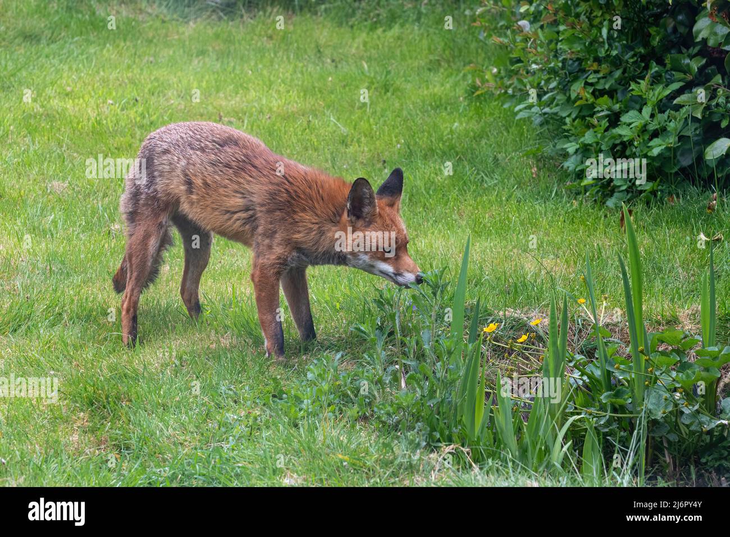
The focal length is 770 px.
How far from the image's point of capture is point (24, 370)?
18.8 feet

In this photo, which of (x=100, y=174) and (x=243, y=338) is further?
(x=100, y=174)

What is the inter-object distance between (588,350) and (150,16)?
11.4 m

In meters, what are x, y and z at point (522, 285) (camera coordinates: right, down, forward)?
(1.33, 0.14, 6.51)

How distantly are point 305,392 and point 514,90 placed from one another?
6.50 meters

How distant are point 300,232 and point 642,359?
8.89 ft

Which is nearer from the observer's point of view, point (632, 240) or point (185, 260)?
point (632, 240)

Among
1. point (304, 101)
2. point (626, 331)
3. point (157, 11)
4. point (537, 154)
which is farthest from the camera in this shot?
point (157, 11)

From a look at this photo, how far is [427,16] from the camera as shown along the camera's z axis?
13.8 metres

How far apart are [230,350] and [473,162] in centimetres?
471

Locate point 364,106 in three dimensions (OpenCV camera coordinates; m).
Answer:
(-0.01, -2.39, 11.34)

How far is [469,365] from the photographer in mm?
4660

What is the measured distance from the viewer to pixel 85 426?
511cm

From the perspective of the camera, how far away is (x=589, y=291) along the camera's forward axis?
4570 mm

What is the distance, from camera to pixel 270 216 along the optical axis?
6.11 m

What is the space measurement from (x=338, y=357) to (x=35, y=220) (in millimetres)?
4675

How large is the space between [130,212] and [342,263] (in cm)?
192

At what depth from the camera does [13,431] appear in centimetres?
489

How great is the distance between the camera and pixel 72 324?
663 centimetres

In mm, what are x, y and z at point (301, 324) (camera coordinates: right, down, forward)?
(-510, 456, 6211)

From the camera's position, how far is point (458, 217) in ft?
27.7
